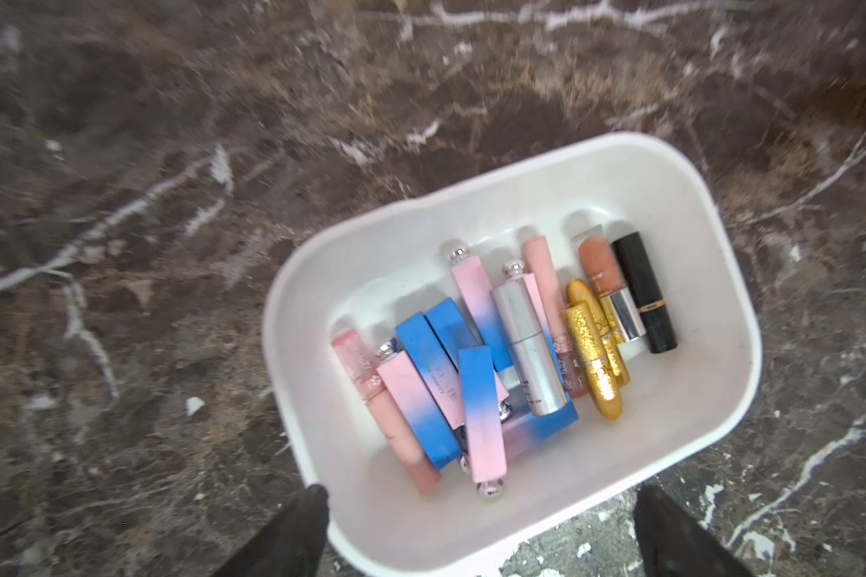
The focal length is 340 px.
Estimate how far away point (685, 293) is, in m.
0.222
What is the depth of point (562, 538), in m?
0.238
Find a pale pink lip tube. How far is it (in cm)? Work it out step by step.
Position in the image: (361, 362)
Edge pixels: (343, 334), (433, 488)
Size in the image = √((433 - 343)² + (488 - 334)²) = 178 px
Actual size ≈ 10.6 cm
Distance = focal length × actual size / size in the image = 340 × 10.6 / 178 = 20.2 cm
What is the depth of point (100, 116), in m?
0.218
